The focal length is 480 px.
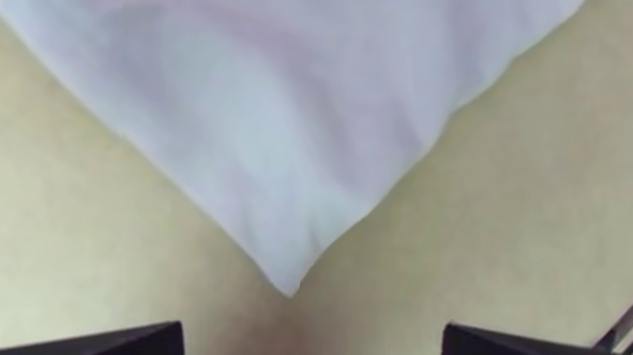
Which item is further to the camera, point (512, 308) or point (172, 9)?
point (512, 308)

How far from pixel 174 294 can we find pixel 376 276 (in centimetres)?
8.2

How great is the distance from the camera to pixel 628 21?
0.203 metres

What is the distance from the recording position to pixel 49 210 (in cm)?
15.5

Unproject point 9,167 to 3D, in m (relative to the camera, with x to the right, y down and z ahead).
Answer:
(-0.111, -0.006, 0.149)

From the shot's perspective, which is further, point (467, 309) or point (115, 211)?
point (467, 309)

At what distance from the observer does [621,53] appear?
0.205m

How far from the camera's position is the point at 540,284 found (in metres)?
0.218

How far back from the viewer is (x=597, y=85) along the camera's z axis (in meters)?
0.204

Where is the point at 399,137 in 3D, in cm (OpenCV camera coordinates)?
(3.2, -1.5, 18.3)

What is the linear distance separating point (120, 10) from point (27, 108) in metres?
0.048

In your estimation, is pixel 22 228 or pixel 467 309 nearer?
pixel 22 228

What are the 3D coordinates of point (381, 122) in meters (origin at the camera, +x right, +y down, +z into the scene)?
(0.024, -0.021, 0.181)

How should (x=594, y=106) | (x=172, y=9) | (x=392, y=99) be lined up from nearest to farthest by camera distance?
(x=172, y=9)
(x=392, y=99)
(x=594, y=106)

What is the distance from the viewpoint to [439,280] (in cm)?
20.2

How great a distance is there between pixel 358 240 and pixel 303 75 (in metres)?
0.068

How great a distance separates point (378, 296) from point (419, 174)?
54 millimetres

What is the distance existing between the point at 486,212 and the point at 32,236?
0.186 meters

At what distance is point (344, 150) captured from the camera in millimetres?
179

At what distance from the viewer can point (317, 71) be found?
0.170 metres

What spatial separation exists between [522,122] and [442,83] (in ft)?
0.147

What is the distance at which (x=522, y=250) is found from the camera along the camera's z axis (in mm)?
211

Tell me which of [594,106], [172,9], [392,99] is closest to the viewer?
[172,9]
